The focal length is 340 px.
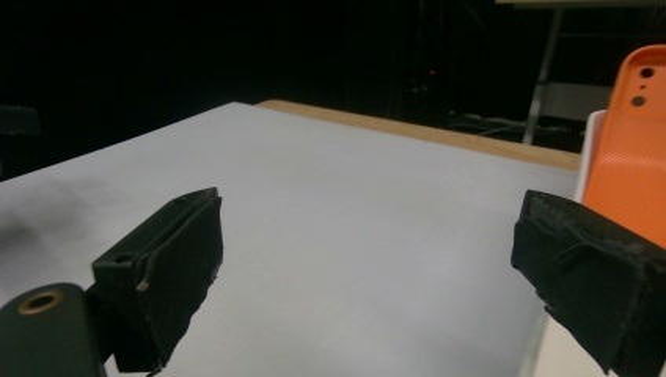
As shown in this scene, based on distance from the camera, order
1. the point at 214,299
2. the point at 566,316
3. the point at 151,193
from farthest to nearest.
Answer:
the point at 151,193
the point at 214,299
the point at 566,316

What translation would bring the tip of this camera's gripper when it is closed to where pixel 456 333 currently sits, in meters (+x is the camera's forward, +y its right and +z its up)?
(0.095, 0.067, -0.083)

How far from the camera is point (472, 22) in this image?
5.358 feet

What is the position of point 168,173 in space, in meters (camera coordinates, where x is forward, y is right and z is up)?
(0.418, -0.201, 0.017)

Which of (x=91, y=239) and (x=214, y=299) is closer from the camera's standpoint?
(x=214, y=299)

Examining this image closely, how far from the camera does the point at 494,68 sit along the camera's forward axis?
166.4 cm

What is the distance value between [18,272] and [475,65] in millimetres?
1860

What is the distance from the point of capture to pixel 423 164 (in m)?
0.399

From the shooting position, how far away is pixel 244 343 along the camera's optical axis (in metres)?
0.211

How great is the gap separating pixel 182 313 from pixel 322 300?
0.569 feet

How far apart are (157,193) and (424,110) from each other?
5.819 feet

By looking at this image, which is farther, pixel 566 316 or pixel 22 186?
pixel 22 186

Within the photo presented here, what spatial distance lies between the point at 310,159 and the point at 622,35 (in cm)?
159.8

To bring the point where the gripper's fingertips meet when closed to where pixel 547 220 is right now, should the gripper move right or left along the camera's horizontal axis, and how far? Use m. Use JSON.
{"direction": "right", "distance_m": 0.041}

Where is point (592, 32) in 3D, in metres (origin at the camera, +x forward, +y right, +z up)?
(1.396, 1.073, 0.641)

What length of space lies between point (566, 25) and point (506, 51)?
240 mm

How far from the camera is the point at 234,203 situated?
1.150ft

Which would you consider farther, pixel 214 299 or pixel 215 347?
pixel 214 299

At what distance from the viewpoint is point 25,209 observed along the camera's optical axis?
1.202ft

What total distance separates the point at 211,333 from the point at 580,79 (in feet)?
5.874

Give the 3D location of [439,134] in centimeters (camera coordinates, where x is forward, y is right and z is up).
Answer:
(52.0, 16.2, 8.1)

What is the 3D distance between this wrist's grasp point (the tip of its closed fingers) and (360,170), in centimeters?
28.6

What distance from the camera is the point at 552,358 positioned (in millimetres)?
189

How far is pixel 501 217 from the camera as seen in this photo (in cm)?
30.1

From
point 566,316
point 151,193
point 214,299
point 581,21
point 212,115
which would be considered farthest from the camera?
point 581,21

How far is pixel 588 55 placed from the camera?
1.423 m

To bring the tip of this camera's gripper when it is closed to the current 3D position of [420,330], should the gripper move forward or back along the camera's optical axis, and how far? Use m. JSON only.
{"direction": "forward", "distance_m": 0.098}
